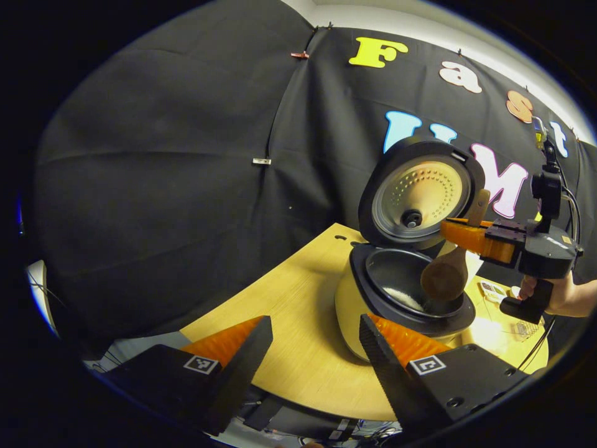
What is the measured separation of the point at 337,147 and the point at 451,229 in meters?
0.72

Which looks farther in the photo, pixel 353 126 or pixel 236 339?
pixel 353 126

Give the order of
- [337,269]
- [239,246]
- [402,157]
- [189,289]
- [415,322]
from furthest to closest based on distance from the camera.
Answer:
[239,246] > [189,289] > [337,269] > [402,157] > [415,322]

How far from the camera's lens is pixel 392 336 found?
0.313 ft

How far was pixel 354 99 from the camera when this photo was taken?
0.75m

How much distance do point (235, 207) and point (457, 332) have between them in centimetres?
88.8

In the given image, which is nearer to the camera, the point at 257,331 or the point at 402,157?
the point at 257,331

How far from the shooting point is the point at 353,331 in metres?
0.25

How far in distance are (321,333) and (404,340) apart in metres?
0.27

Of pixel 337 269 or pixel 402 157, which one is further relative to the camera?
pixel 337 269

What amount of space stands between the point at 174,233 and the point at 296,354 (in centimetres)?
61.0

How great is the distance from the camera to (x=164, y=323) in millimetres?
630

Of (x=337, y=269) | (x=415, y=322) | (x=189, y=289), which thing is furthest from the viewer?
(x=189, y=289)

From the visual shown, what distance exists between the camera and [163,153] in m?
0.48

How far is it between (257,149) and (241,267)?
0.69 m

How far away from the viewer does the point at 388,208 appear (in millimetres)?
347

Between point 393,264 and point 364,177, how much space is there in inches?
22.13

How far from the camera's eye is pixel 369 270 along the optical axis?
0.29 metres

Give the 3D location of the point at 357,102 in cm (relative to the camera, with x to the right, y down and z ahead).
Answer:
(26.2, -65.5, 74.6)

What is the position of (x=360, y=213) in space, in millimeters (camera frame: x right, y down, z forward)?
(114, -23, 353)

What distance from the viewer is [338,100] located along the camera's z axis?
762 millimetres

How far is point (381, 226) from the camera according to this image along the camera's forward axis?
0.36 meters

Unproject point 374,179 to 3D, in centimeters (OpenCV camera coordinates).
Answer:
(12.3, -8.4, 30.1)
